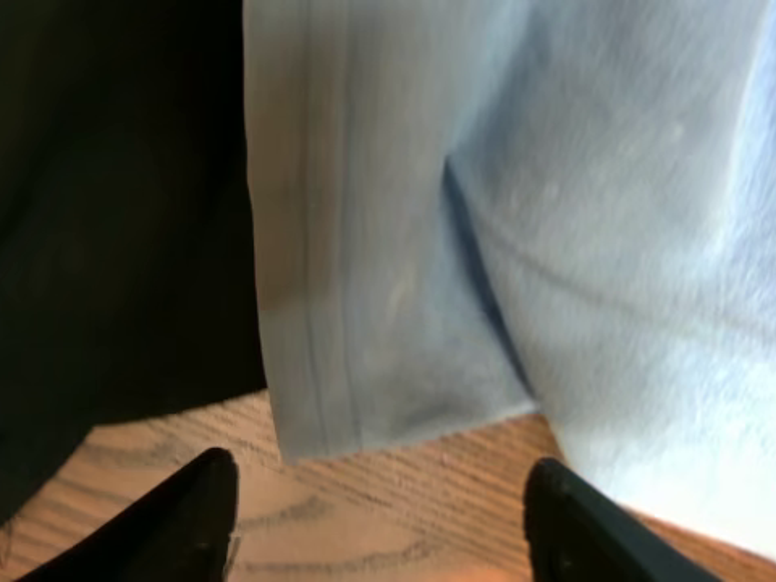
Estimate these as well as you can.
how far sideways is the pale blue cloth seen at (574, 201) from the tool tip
Something like 34 millimetres right.

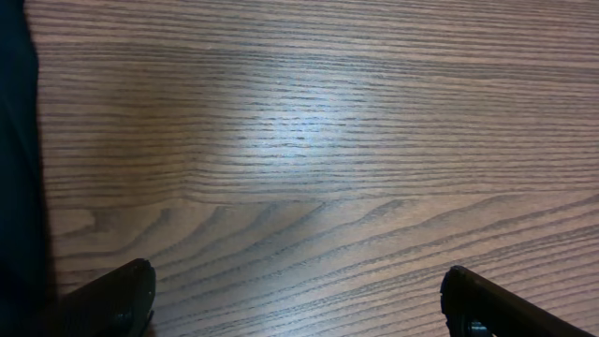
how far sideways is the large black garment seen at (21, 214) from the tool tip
Something like 137 millimetres left.

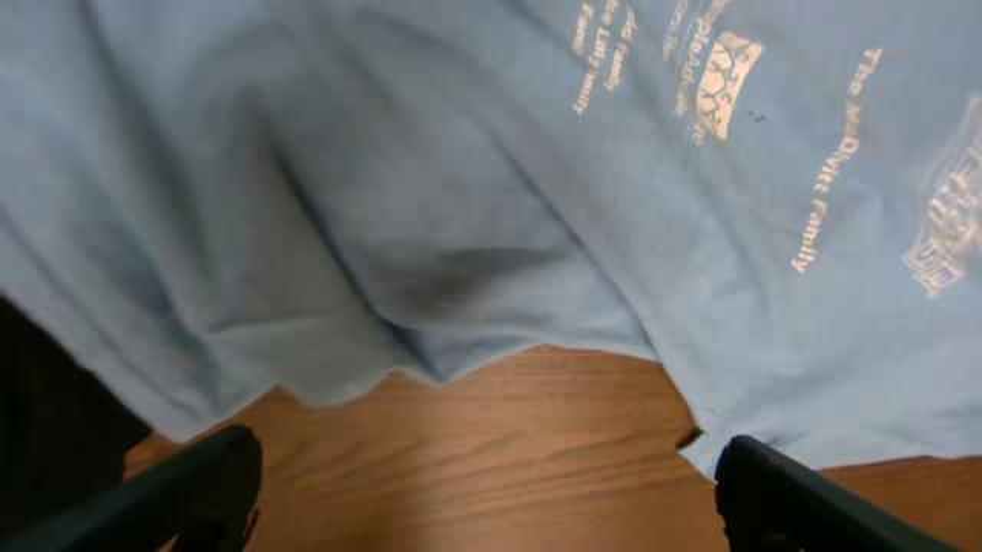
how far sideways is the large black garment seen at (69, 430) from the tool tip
Something like 198 millimetres left.

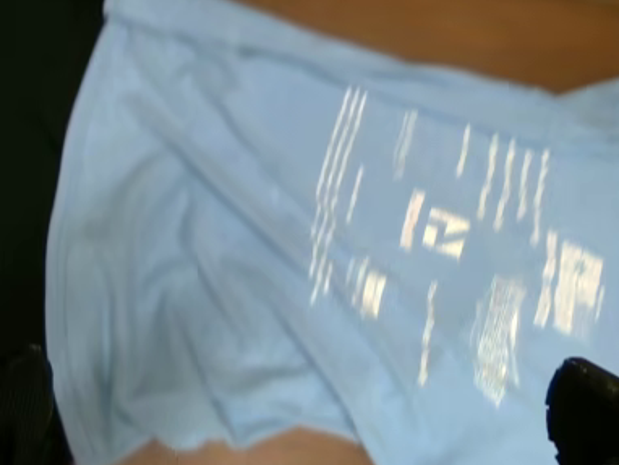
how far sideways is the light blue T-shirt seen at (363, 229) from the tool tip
Something like 58 millimetres right.

